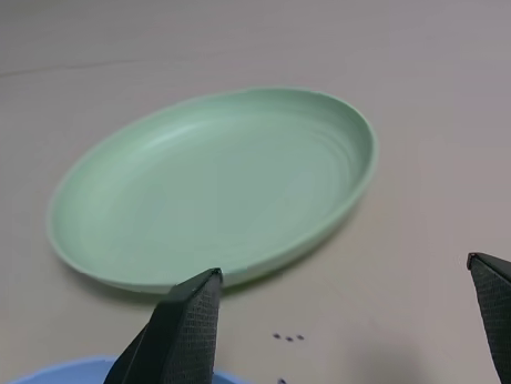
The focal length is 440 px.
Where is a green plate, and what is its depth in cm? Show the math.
Position in the image: (233, 182)
Opposite edges: (49, 216), (373, 167)
Size in the image = √((373 - 49)² + (216 - 167)²) = 328 px
Physical size ≈ 19.0 cm
Depth = focal length × physical size / size in the image = 440 × 19.0 / 328 = 25.5 cm
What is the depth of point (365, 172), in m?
0.253
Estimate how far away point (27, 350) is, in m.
0.214
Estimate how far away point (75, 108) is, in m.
0.415
